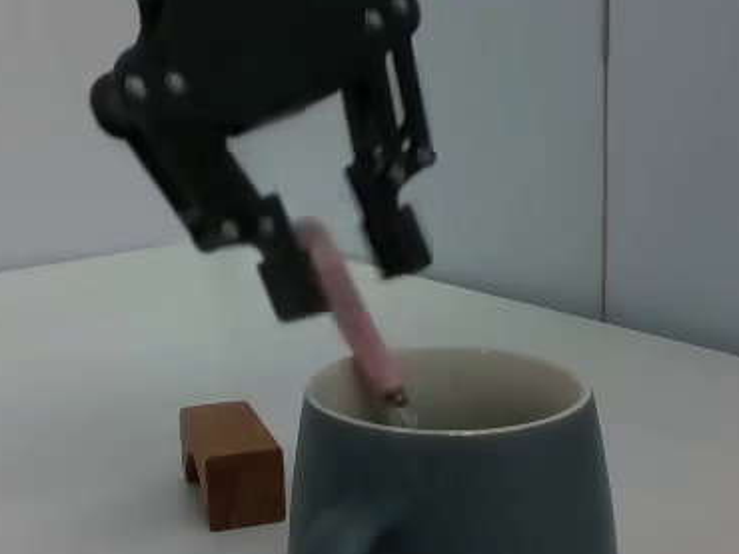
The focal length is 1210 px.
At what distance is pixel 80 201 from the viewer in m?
0.936

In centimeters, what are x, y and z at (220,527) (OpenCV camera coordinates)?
(-5.6, 9.3, 45.2)

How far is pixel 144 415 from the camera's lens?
22.90 inches

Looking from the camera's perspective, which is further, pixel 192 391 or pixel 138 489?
pixel 192 391

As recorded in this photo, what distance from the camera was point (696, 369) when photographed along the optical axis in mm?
640

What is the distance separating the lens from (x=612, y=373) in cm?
63.9

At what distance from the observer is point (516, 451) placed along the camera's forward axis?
0.986ft

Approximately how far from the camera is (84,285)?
860 millimetres

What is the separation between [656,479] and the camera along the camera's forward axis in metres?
0.499

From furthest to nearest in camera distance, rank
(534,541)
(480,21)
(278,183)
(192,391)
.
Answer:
(278,183)
(480,21)
(192,391)
(534,541)

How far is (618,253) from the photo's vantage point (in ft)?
2.363

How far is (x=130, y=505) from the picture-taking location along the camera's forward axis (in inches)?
18.78

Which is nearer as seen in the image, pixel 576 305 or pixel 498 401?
pixel 498 401

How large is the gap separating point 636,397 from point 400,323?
183mm

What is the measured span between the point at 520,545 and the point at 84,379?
0.387 meters

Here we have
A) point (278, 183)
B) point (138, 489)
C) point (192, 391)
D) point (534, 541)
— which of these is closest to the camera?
point (534, 541)

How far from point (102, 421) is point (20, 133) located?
390 mm

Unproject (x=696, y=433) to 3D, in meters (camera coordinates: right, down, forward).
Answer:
(0.145, 0.069, 0.550)

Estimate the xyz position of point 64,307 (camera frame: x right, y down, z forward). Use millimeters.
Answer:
(-202, 20, 795)

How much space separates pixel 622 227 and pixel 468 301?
123mm

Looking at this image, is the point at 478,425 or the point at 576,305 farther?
the point at 576,305

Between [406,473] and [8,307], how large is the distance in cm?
55.7

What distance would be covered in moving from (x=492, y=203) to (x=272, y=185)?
0.802 ft
